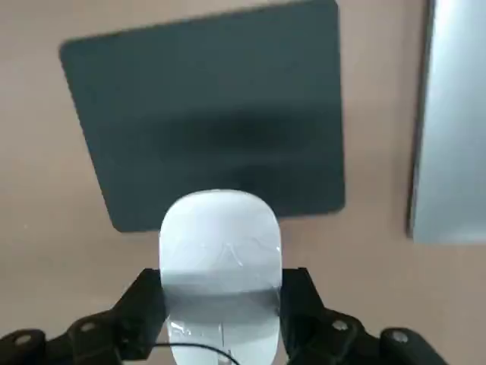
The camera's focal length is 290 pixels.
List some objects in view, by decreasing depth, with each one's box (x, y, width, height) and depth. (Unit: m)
1. silver laptop: [409, 0, 77, 243], 0.235 m
2. dark gray mouse pad: [60, 0, 285, 232], 0.225 m

